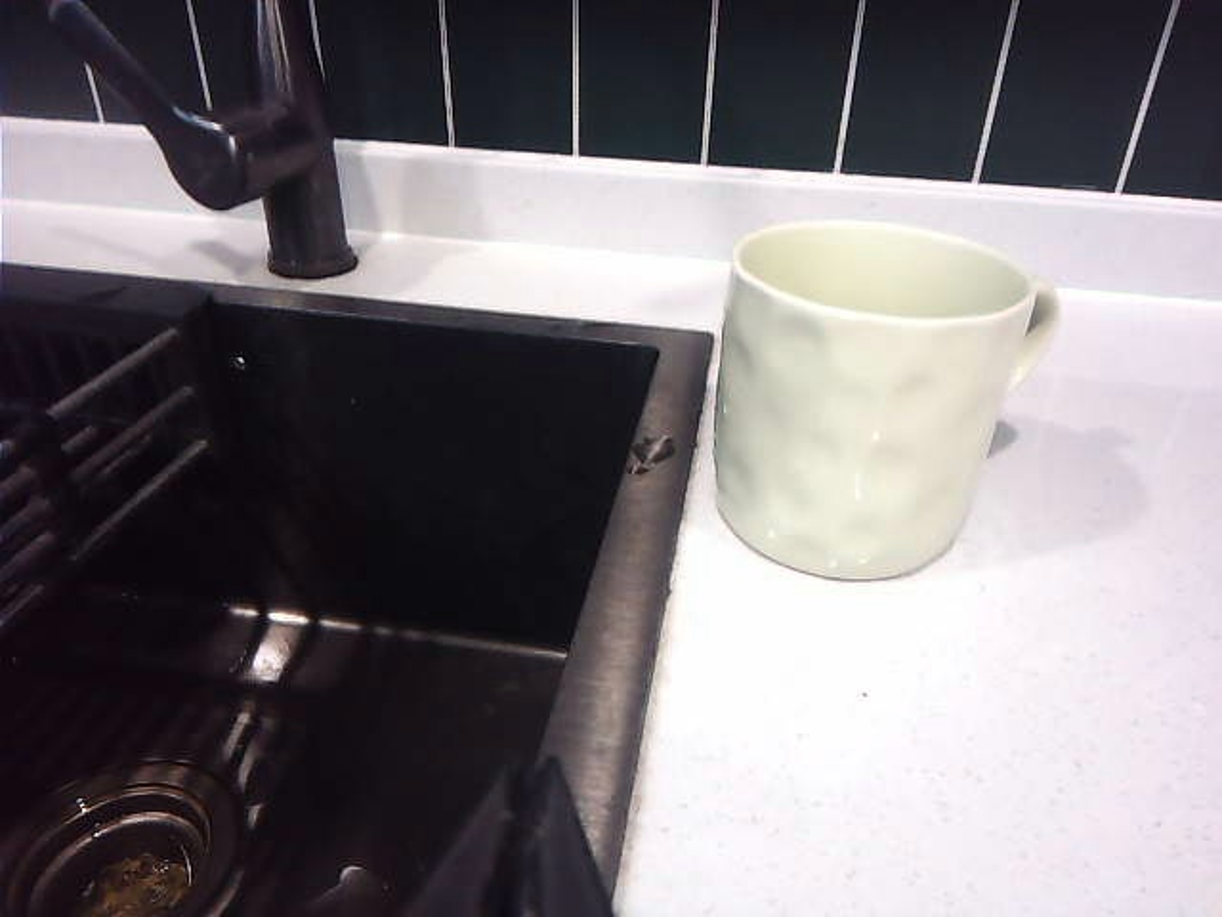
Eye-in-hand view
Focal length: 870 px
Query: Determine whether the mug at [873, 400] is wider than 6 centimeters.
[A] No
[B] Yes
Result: [B]
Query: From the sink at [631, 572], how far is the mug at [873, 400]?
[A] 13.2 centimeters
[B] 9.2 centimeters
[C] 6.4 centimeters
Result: [B]
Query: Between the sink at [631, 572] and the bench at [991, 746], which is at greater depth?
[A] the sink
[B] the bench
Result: [A]
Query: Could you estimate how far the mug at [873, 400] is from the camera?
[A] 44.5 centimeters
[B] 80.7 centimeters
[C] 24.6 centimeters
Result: [C]
